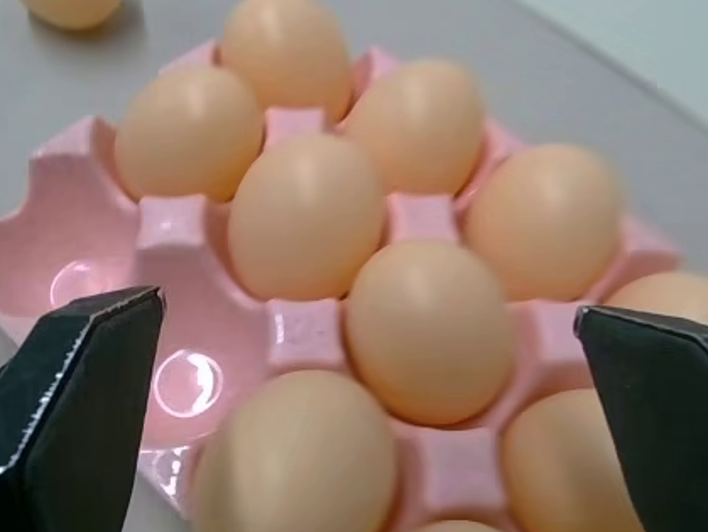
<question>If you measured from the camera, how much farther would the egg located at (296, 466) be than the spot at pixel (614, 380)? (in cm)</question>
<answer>2.8 centimeters.</answer>
